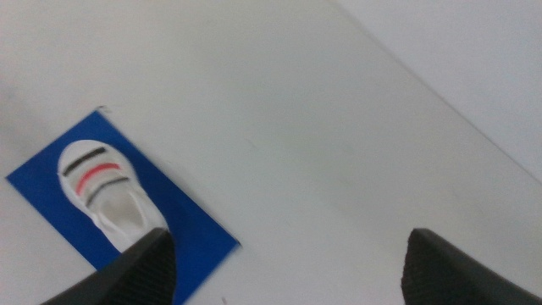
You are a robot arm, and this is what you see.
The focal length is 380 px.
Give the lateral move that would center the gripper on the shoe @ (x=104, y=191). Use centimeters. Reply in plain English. Maybe 14.7 centimetres to the left.
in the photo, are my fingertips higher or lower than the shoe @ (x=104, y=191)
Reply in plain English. The fingertips are lower in the photo.
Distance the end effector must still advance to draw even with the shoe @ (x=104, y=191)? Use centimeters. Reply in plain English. Close to 19.3 centimetres.
